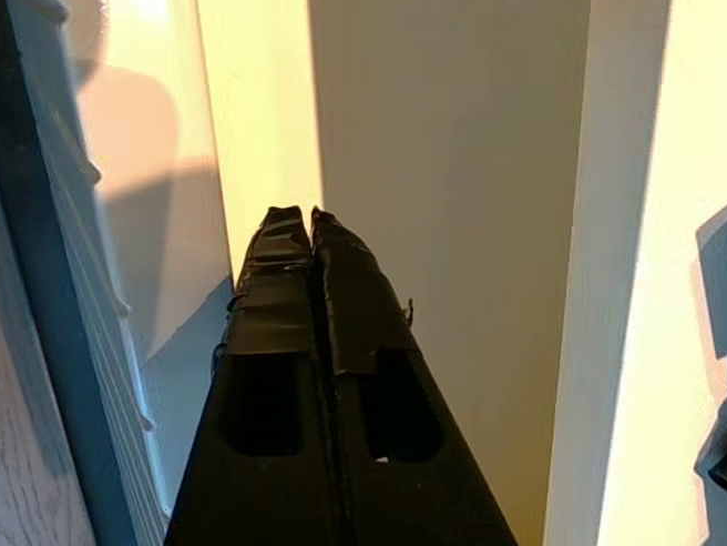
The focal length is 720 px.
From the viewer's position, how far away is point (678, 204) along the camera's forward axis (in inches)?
5.90

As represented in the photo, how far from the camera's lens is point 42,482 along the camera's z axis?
0.569 m

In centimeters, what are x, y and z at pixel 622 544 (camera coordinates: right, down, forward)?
(6.3, 6.8, 19.1)

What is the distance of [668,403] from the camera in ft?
0.575

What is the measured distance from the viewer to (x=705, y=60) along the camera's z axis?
13.7 centimetres

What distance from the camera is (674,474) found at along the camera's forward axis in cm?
18.8

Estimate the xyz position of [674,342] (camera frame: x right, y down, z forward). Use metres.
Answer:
(0.065, 0.015, 0.167)

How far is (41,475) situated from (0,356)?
0.122 meters

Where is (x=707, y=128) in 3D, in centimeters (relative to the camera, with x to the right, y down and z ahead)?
(6.2, -2.7, 14.4)

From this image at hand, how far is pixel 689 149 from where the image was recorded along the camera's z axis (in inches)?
5.70

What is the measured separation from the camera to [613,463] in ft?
0.577

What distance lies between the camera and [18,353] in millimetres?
518

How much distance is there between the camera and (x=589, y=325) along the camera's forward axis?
0.555ft

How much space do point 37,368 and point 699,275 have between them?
0.499 metres
